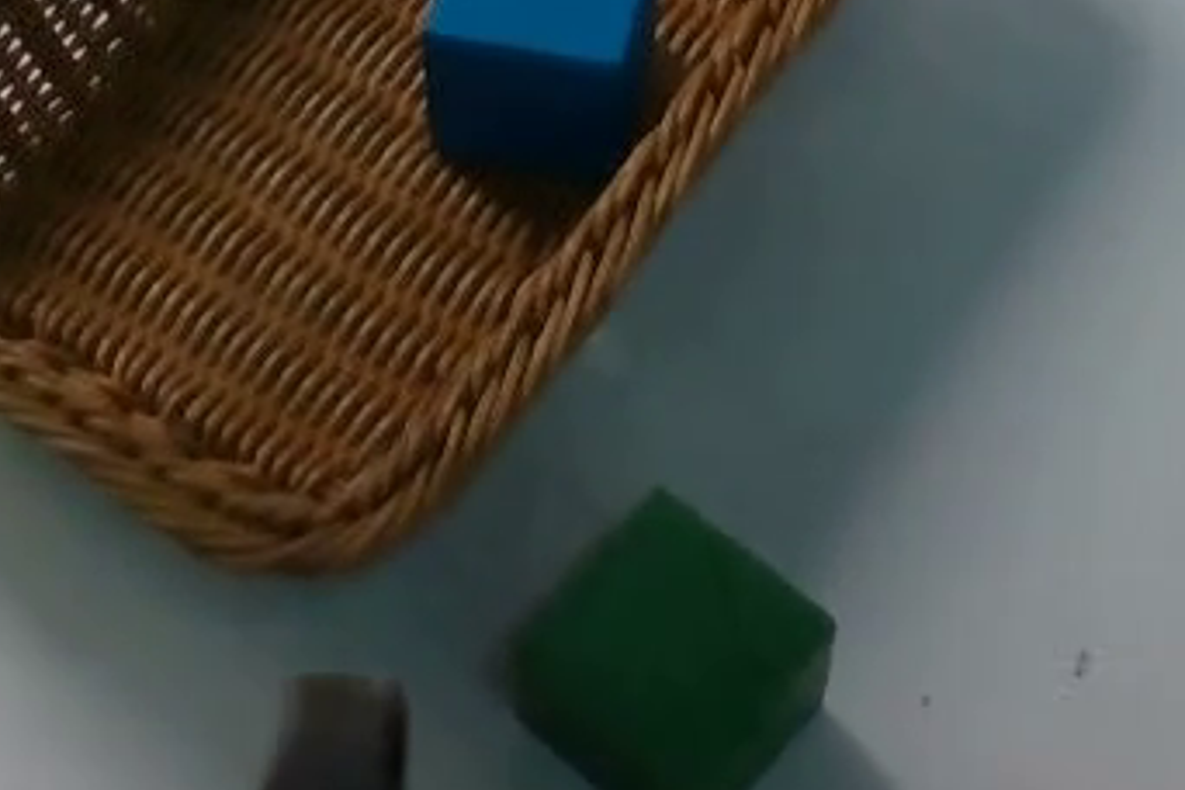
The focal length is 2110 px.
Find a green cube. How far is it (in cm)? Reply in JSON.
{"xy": [673, 660], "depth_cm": 44.2}
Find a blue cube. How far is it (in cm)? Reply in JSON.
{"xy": [542, 29], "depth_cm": 51.4}
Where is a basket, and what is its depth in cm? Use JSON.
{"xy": [195, 497], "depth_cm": 45.4}
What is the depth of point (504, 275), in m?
0.545
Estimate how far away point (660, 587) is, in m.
0.451
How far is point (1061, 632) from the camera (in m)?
0.490
